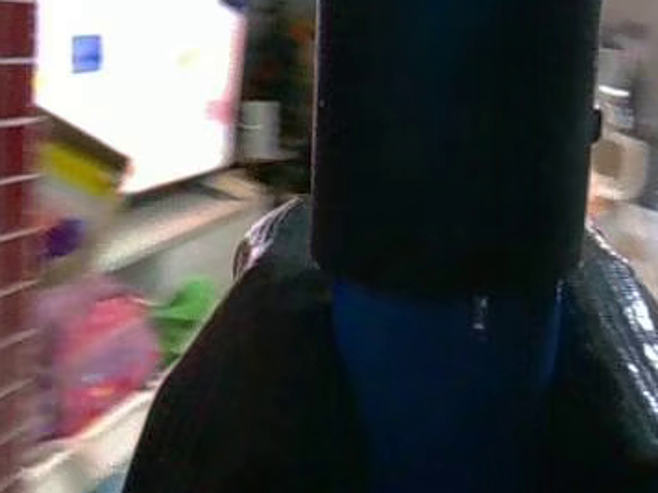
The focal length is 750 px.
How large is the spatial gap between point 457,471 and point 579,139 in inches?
1.13

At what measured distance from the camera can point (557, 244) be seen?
5.9 cm

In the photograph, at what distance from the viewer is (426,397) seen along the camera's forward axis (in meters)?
0.061

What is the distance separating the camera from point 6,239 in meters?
0.641

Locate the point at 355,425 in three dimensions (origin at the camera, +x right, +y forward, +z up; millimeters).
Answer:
(2, 62, -14)

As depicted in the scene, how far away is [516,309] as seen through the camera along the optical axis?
59 mm

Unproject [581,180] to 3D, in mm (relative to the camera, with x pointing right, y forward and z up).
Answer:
(20, 59, 5)

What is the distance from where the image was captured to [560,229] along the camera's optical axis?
59 millimetres

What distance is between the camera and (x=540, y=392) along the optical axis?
0.063m

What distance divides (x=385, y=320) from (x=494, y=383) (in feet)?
0.033

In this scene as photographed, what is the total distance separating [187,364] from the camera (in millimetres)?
63

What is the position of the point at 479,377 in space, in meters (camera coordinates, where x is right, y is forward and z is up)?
(0.012, 0.060, -0.010)

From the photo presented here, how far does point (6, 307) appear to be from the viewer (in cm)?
66.1

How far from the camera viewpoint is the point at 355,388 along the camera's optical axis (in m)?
0.062

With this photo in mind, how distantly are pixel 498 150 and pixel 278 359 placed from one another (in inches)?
0.93
